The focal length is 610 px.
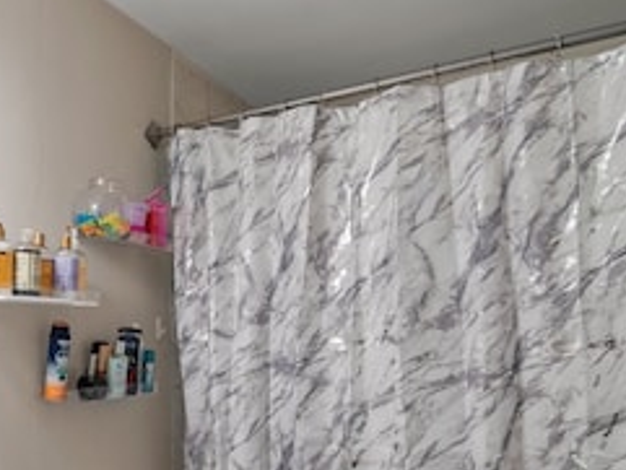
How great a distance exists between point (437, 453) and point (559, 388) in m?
0.32

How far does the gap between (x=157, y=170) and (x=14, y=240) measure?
28.6 inches

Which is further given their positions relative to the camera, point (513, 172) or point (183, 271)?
point (183, 271)

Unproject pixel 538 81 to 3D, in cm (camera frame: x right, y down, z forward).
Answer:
(48, -33, 165)

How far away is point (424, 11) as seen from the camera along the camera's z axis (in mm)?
2188

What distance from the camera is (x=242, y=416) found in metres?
1.74

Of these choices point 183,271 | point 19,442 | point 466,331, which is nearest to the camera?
point 19,442

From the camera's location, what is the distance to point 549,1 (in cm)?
222

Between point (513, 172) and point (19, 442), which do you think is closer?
point (19, 442)

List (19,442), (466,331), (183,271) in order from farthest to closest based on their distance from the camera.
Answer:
(183,271)
(466,331)
(19,442)

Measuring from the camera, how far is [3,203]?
140 cm

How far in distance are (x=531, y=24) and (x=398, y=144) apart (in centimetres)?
87

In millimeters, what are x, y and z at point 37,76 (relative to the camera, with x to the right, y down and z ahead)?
(-736, -414, 1572)

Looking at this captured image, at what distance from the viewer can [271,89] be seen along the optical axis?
2.63m

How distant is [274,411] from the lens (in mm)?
1744

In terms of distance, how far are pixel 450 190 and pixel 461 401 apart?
21.0 inches

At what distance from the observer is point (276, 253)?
182cm

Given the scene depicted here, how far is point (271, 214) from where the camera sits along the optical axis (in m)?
1.85

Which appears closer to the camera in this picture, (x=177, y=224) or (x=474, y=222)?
(x=474, y=222)

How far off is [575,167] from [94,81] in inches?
50.0

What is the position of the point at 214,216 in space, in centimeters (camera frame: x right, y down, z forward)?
(-33, -5, 191)

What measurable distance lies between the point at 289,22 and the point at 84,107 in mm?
745

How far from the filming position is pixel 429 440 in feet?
5.27
